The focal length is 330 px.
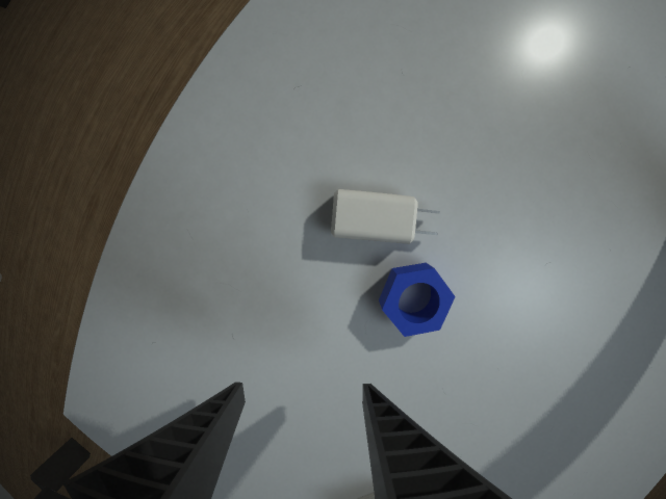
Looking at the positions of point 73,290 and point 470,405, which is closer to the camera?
point 470,405

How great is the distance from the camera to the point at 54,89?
3.349 ft

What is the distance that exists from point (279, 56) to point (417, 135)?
104mm

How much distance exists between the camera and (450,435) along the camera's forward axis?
216 mm

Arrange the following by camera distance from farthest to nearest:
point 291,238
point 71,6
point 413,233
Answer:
point 71,6 → point 291,238 → point 413,233

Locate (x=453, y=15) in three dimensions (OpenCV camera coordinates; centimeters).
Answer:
(8.5, -16.5, 17.6)

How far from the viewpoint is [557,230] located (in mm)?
193

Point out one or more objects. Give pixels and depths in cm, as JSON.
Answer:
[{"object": "plug", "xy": [376, 216], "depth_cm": 17.6}, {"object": "nut", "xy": [424, 316], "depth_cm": 19.1}]

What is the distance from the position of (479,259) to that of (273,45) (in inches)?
7.75

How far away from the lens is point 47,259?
1.125m

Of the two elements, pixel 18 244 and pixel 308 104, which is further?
pixel 18 244

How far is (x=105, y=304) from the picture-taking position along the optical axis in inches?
8.34

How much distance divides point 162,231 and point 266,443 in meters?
0.179

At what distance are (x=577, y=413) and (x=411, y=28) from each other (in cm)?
34.6

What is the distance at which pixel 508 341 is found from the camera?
20.4cm

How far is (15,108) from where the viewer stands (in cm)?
103.4

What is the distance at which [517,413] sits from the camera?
0.212 m

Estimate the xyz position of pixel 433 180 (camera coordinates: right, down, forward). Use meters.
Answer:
(0.062, -0.043, 0.193)
